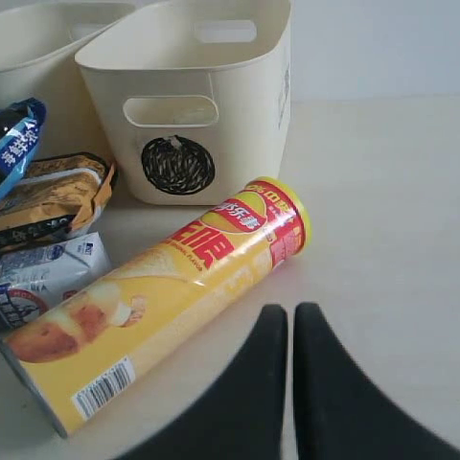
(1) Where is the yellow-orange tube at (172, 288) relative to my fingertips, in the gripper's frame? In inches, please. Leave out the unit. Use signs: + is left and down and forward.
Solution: [2.9, 3.0, 6.2]
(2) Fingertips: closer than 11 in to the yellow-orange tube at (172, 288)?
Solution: Yes
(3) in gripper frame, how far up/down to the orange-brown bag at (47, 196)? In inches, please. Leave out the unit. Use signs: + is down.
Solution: 1.8
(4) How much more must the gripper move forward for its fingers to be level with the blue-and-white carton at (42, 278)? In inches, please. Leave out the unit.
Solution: 7.5
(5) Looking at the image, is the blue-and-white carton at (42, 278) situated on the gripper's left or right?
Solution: left
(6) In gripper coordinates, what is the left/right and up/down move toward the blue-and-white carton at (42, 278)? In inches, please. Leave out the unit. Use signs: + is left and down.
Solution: [6.7, 3.4]
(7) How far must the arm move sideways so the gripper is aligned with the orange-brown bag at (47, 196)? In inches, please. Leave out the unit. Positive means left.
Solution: 7.3
